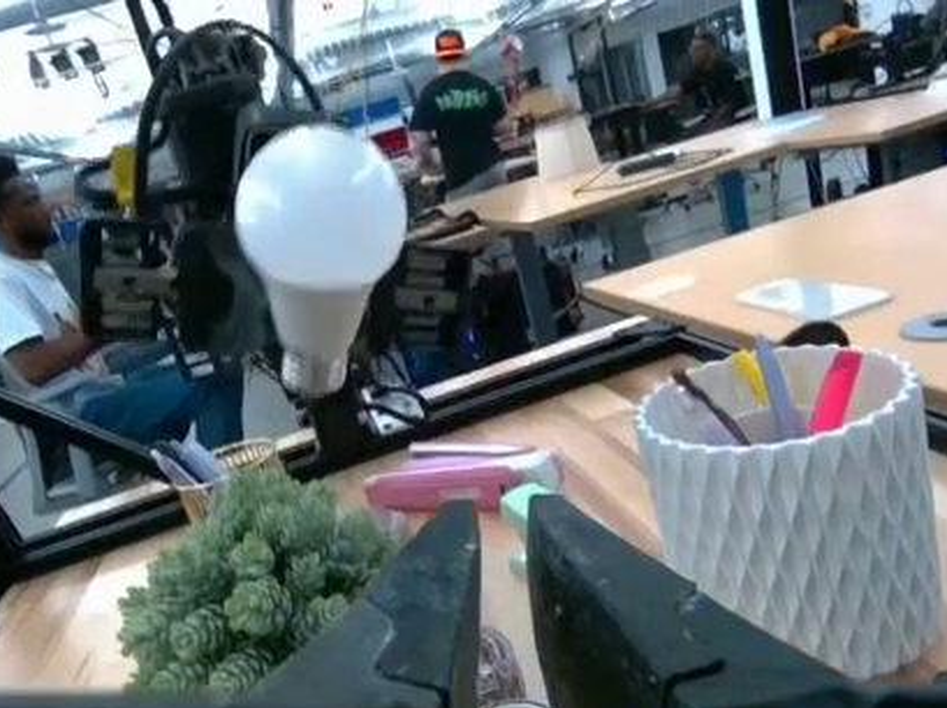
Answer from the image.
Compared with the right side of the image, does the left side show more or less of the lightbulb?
more

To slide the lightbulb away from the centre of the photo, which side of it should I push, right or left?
right

